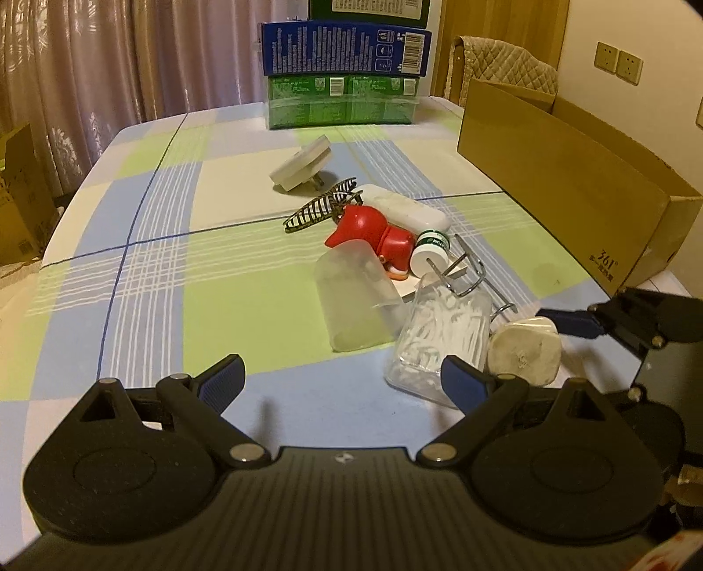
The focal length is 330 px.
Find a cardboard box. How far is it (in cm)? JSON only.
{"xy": [604, 195], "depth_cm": 24.4}
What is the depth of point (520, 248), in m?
0.314
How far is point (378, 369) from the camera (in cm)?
21.0
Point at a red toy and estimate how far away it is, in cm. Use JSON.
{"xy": [362, 222], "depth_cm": 26.1}
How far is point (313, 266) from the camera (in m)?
0.279
